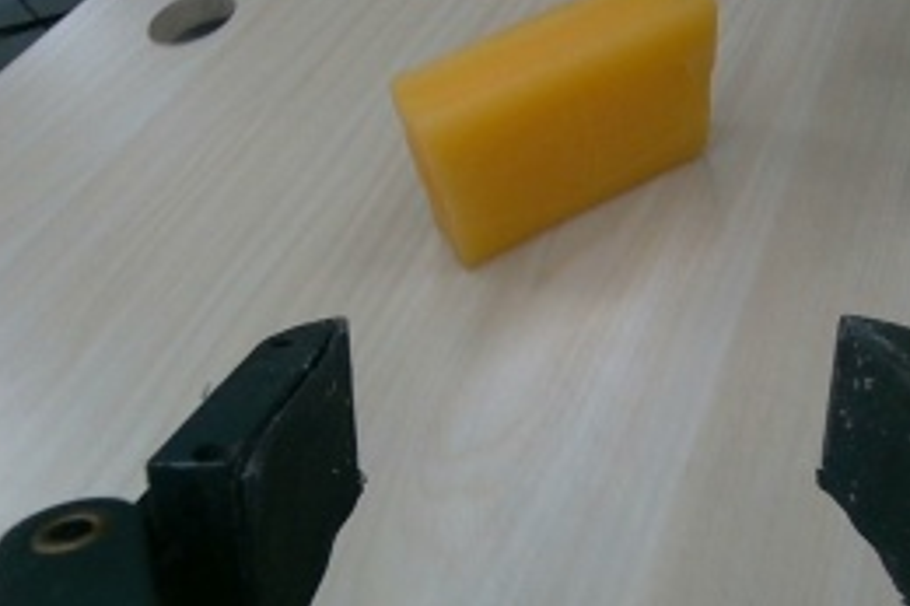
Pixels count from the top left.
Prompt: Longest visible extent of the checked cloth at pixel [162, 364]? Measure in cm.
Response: not found

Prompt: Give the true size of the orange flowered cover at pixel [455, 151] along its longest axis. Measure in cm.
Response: no orange flowered cover in view

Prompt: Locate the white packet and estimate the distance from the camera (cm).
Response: not in frame

